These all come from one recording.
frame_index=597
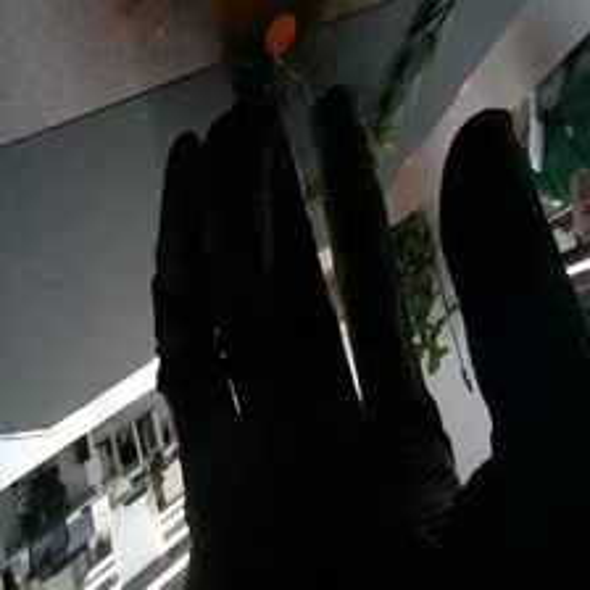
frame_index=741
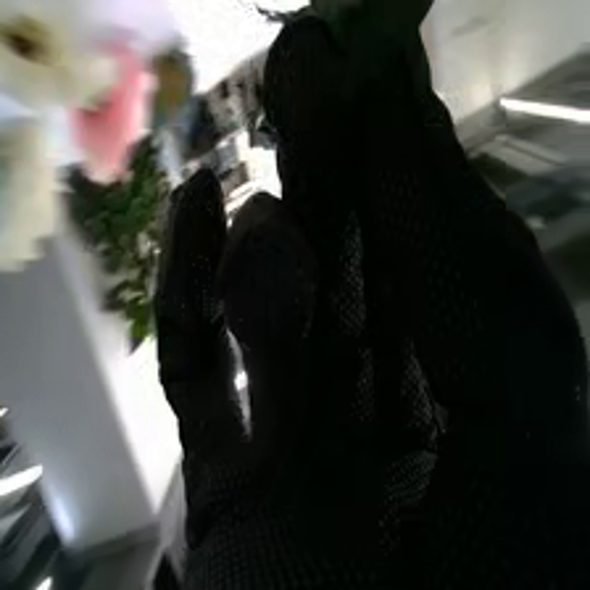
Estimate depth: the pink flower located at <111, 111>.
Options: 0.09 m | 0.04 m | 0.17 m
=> 0.17 m
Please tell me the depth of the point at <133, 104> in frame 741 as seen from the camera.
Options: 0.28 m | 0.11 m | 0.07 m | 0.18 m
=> 0.18 m
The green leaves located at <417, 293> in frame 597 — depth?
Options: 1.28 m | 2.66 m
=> 2.66 m
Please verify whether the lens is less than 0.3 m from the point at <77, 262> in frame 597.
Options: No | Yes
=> Yes
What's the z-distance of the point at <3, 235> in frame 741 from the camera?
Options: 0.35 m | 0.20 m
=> 0.20 m
